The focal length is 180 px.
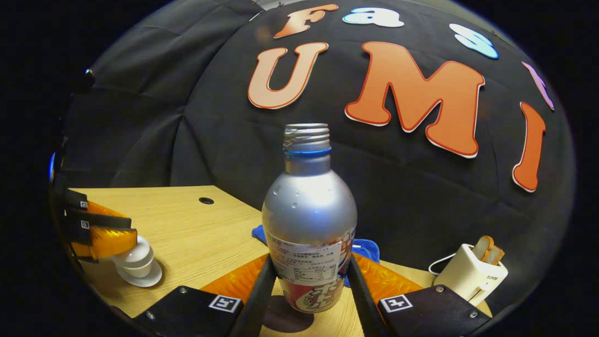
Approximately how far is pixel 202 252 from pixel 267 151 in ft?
1.303

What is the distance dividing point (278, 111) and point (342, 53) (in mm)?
306

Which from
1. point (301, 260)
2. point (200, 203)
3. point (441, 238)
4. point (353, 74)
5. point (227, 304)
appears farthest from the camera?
point (200, 203)

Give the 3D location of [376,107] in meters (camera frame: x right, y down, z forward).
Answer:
(0.195, -0.182, 0.406)

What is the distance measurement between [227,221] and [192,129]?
23.19 inches

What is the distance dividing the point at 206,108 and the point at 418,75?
849 mm

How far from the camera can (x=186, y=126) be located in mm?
773

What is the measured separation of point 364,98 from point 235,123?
19.03 inches

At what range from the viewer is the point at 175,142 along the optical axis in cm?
80.3

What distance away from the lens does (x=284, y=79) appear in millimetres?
545

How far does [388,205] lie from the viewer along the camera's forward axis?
16.19 inches

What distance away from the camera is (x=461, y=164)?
0.302m

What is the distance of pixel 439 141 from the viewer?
0.329m

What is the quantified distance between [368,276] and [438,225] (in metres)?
0.409

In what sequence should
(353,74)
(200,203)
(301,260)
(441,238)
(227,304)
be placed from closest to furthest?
(227,304) < (301,260) < (441,238) < (353,74) < (200,203)

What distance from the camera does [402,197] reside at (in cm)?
39.1

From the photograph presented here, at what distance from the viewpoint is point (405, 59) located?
348 mm

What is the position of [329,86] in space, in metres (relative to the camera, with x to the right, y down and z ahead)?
(0.084, -0.274, 0.468)

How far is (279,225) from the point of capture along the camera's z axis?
93 mm

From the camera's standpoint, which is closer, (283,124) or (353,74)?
(353,74)

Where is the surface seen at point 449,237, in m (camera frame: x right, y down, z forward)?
(0.406, 0.204, 0.319)

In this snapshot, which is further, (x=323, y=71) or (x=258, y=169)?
(x=258, y=169)

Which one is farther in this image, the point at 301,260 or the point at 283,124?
the point at 283,124
